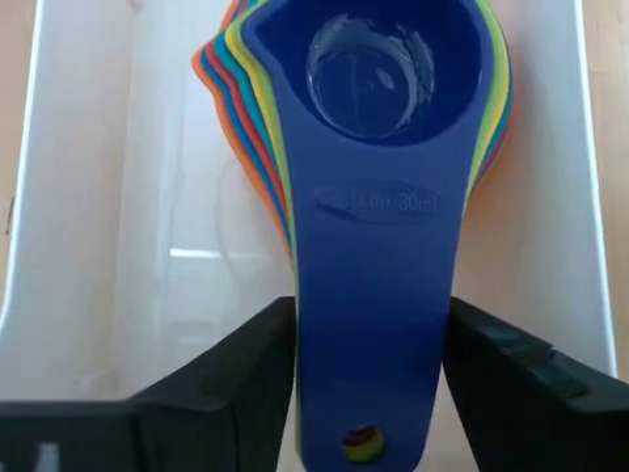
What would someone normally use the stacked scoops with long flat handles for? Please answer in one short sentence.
They are normally used for measuring out ingredients when cooking or baking.
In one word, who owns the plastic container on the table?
Unknown
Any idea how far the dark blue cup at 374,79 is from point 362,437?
9.3 centimeters
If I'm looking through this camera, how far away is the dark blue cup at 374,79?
11.3 centimeters
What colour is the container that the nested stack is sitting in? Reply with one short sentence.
The container is white.
